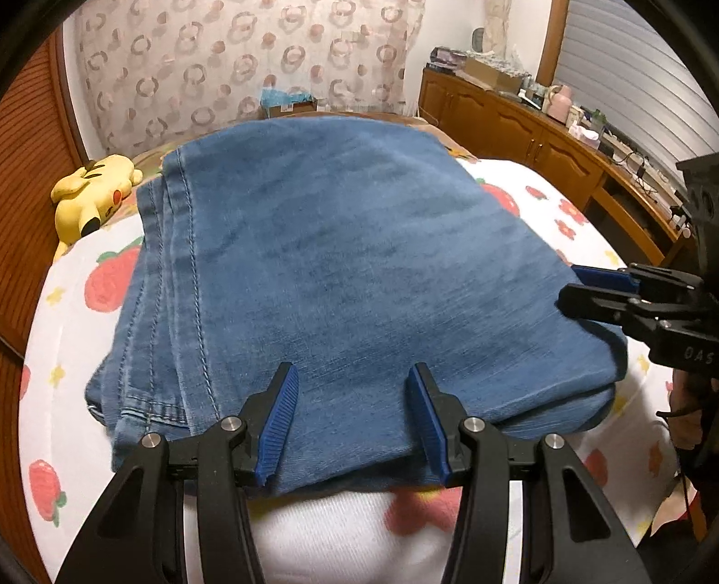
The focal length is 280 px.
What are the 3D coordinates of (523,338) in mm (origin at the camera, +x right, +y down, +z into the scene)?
(81, 22, 122)

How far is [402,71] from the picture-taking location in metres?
1.435

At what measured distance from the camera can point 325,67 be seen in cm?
131.3

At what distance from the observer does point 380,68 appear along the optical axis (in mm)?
1397

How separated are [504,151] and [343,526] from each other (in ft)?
5.258

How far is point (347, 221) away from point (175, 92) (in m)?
1.778

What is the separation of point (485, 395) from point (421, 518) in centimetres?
6.6

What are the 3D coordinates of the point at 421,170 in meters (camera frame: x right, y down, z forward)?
(0.043, -0.084, 0.179)

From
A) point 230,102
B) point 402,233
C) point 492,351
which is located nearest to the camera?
point 492,351

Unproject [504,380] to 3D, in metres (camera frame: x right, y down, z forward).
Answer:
(0.065, 0.039, 0.110)

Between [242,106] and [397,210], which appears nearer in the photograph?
[397,210]

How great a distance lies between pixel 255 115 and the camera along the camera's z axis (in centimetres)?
139.8

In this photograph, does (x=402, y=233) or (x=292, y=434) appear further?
(x=402, y=233)

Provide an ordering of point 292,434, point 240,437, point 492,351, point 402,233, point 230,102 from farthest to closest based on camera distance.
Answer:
point 230,102
point 402,233
point 492,351
point 292,434
point 240,437

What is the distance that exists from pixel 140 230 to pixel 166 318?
0.467 ft

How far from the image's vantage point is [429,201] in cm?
16.5

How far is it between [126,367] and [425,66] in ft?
7.236

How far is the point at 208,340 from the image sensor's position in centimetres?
10.9

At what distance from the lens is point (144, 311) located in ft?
0.387

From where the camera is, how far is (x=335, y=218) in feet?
0.502

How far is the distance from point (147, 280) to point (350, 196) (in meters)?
0.131

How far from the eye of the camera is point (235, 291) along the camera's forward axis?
12.7cm
